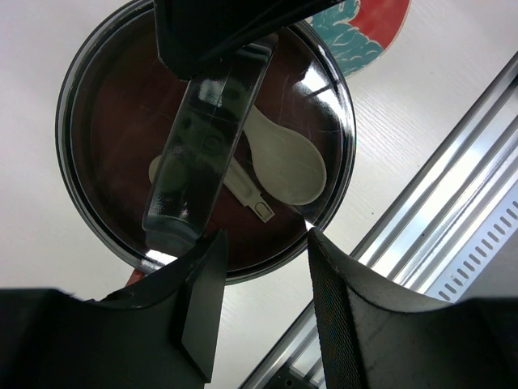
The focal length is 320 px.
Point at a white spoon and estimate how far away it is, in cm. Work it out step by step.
Position in the image: (288, 162)
Edges: (248, 142), (323, 187)
Apparent span = √((323 − 248)² + (187 − 142)²) = 87 px
Actual span ≈ 4.3 cm
Distance = focal length × actual span ÷ apparent span = 320 × 4.3 ÷ 87 = 15.8 cm
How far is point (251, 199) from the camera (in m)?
0.158
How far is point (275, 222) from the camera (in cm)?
16.1
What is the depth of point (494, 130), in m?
0.347
